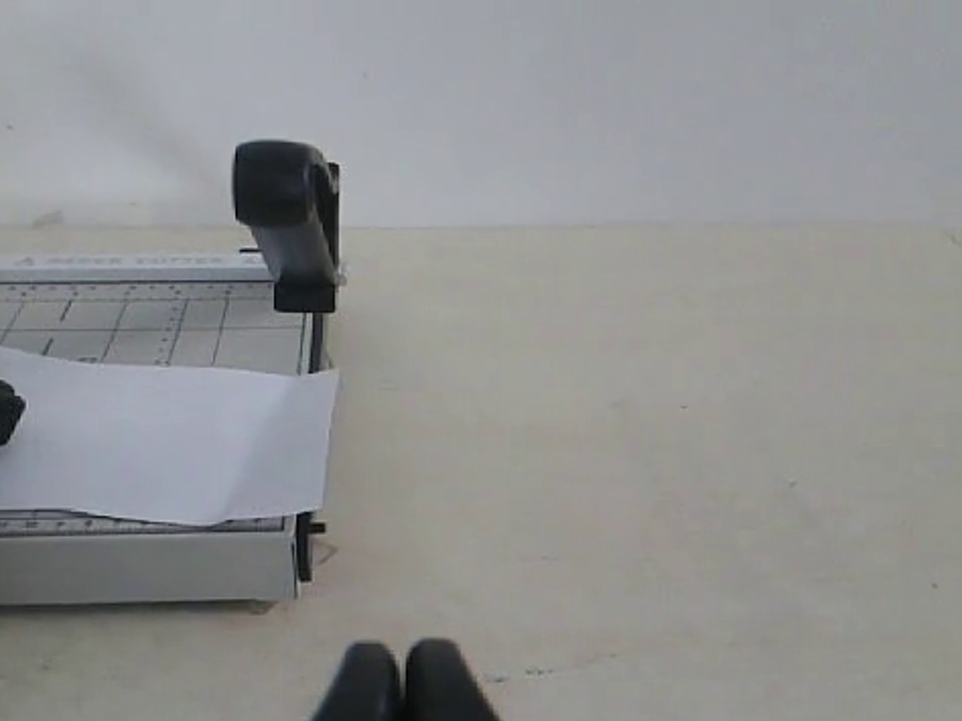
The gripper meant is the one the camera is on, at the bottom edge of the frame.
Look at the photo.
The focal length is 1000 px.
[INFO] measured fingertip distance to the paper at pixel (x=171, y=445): 298 millimeters
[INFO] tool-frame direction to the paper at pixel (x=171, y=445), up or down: down
